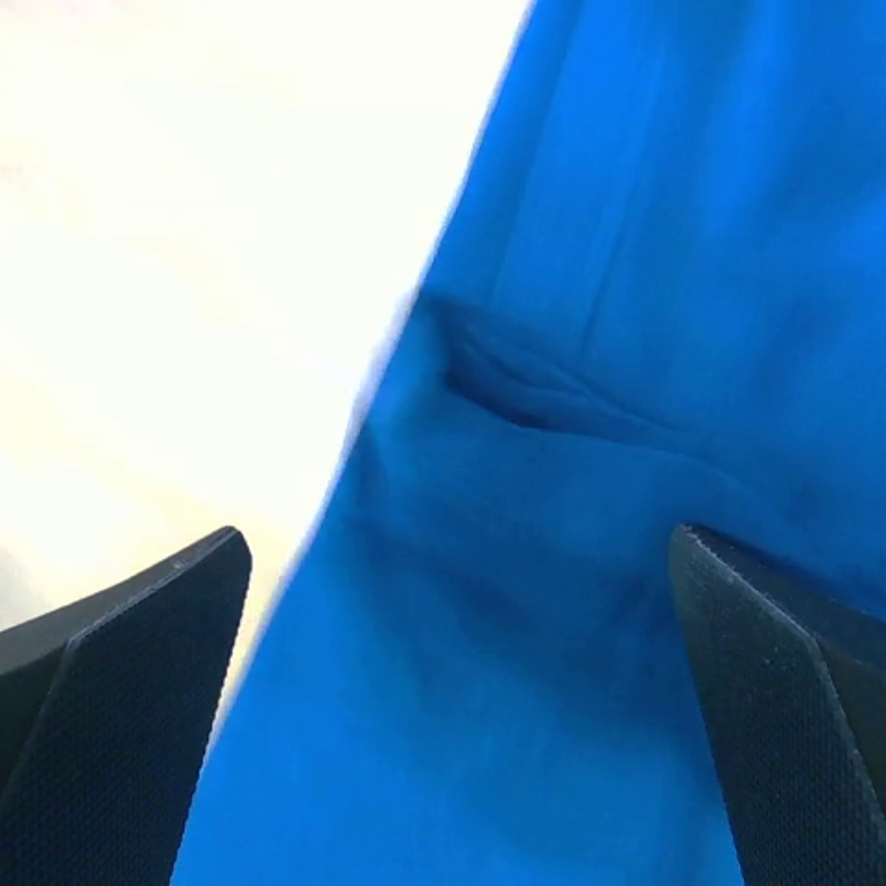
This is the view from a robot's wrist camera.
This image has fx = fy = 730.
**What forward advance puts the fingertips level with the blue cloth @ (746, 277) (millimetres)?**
39 millimetres or so.

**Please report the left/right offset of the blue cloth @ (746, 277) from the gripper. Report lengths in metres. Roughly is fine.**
Maybe 0.06 metres right.

